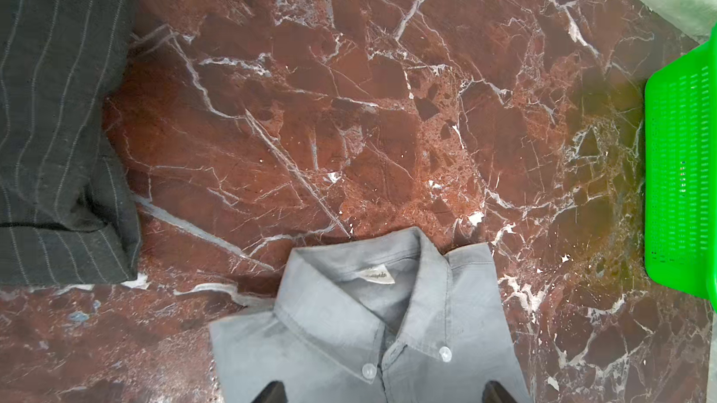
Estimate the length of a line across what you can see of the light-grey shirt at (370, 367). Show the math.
Actual span ~ 26.9 cm
Endpoints: (225, 401), (509, 335)
Span in pixels = sqrt((509 - 225)**2 + (401 - 335)**2) = 292 px
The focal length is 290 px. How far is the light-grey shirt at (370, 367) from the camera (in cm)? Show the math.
Distance = focal length * actual span / span in pixels = 290 * 26.9 / 292 = 26.7 cm
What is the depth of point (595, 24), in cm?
42.2
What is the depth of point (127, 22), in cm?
18.4
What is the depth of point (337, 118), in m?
0.288
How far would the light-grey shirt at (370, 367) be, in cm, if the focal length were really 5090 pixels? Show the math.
Distance = focal length * actual span / span in pixels = 5090 * 26.9 / 292 = 468.9 cm
